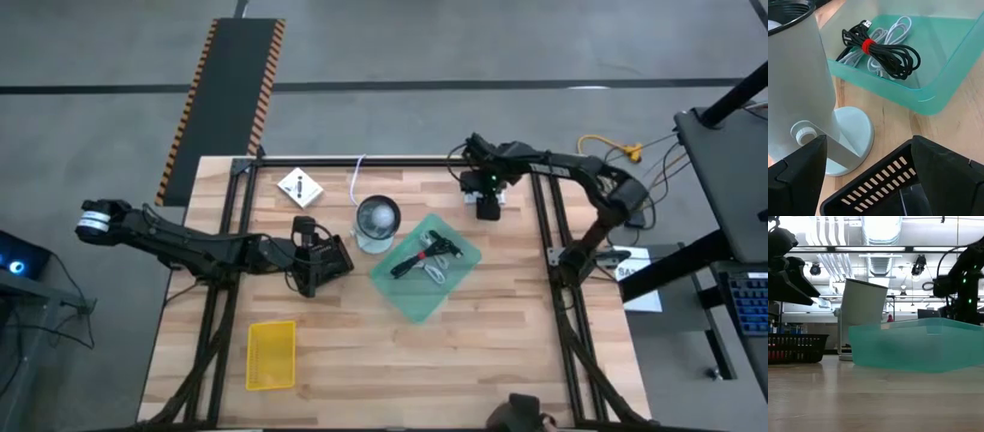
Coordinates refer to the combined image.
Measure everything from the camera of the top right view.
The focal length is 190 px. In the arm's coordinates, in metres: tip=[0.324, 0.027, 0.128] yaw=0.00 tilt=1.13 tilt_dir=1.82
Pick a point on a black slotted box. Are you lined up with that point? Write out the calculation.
Black slotted box: at (878, 177)
Where the gripper would land if lowered straight down: (913, 193)
Offset right in the image ≈ -0.025 m
Offset up in the image ≈ 0.013 m
Image right, in the arm's axes = (cos(yaw), sin(yaw)) = (cos(0.00), sin(0.00)) = (1.000, 0.000)
Image up, in the arm's axes = (-sin(yaw), cos(yaw)) = (0.000, 1.000)
Move = offset right × image right + offset up × image up = -0.025 × (1.000, 0.000) + 0.013 × (0.000, 1.000) = (-0.025, 0.013) m
Target = tip + move = (0.324, 0.027) + (-0.025, 0.013) = (0.299, 0.040) m
Distance to move = √((-0.025)² + 0.013²) = 0.028 m
Lined up (within 0.02 m)? 0.028 ≥ 0.02, so no
